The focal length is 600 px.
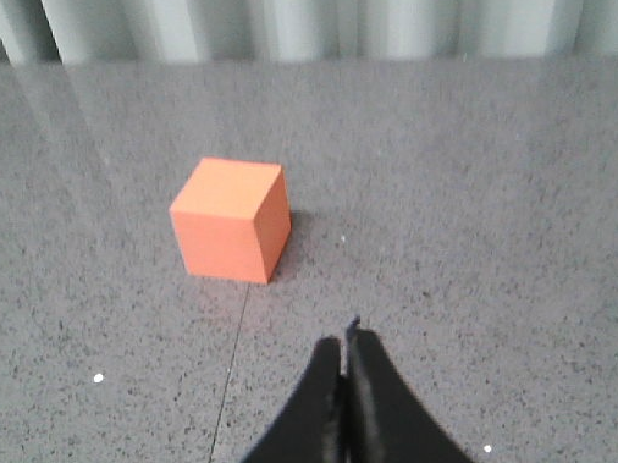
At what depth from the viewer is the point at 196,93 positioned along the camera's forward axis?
640 millimetres

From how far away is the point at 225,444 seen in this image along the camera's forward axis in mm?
340

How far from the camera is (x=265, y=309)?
0.41 m

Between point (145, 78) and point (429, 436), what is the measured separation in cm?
65.4

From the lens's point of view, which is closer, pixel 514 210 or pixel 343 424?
pixel 343 424

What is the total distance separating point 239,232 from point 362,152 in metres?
0.18

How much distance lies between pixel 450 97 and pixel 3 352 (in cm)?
44.6

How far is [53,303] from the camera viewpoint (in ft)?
1.41

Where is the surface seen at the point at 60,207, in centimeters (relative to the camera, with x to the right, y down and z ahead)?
(-20.5, -2.0, 50.9)

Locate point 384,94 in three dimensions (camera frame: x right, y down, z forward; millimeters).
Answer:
(77, -141, 612)

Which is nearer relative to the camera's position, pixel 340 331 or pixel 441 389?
pixel 441 389

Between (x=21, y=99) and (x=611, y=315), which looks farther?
(x=21, y=99)

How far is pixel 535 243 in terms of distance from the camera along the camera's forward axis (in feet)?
1.43

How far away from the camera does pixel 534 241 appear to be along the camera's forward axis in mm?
438

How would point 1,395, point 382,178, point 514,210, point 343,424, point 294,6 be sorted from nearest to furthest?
point 343,424
point 1,395
point 514,210
point 382,178
point 294,6

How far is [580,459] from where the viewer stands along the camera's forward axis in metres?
0.32

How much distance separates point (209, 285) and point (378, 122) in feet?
0.80

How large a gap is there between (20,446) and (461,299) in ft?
0.91

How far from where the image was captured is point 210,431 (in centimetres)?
34.6

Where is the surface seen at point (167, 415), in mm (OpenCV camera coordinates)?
(-81, 106, 356)

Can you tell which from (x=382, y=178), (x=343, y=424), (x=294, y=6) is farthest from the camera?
(x=294, y=6)

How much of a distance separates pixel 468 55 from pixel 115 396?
53.8 cm

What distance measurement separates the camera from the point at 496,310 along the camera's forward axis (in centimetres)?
39.3
